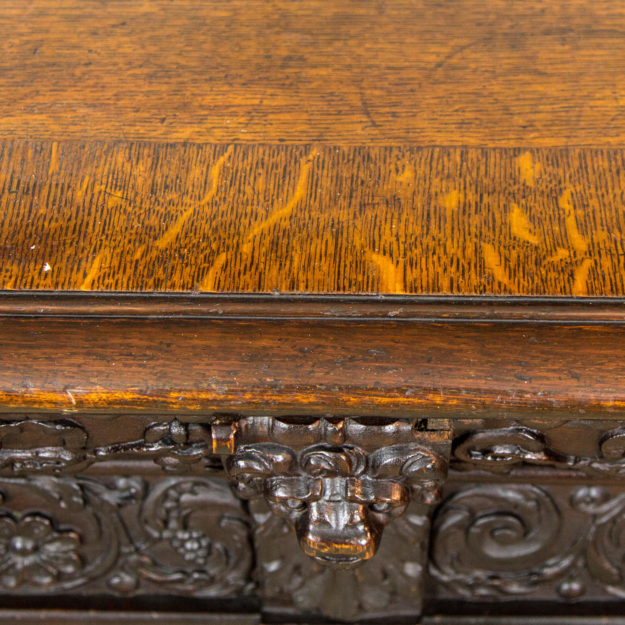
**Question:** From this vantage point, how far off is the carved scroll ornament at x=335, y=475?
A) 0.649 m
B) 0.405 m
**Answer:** B)

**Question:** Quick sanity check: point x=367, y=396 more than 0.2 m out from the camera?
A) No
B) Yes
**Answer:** B)

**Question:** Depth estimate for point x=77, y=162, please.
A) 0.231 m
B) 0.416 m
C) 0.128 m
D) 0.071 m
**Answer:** B)

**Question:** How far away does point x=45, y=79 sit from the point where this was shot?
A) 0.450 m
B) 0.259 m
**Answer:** A)

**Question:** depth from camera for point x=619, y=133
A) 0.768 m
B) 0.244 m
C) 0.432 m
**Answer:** C)

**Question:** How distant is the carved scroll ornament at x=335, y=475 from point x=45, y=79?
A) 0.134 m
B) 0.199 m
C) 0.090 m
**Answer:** B)

